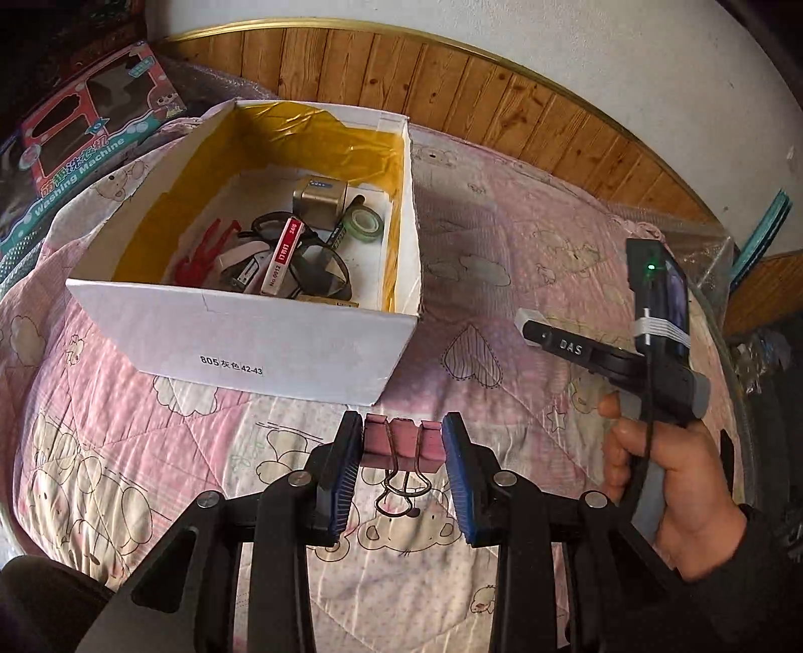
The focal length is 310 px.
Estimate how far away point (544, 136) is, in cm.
51.0
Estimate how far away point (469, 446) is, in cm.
9.7
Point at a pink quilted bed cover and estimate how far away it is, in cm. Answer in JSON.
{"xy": [502, 250], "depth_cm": 39.0}
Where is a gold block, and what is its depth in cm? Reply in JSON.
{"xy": [318, 201], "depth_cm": 29.5}
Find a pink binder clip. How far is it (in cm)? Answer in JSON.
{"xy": [404, 442], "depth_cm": 11.7}
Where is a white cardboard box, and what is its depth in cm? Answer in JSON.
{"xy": [261, 336], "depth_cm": 15.3}
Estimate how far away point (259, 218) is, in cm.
29.2
